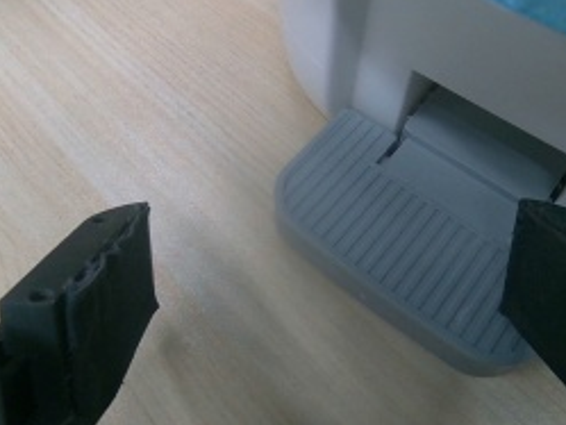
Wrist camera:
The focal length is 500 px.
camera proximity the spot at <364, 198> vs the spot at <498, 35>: spot at <498, 35>
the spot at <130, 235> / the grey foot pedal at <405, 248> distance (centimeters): 6.3
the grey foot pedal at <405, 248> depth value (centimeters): 11.4
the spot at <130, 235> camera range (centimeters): 8.1
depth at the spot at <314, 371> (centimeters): 11.2
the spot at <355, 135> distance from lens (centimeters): 12.9
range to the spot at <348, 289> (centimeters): 11.9
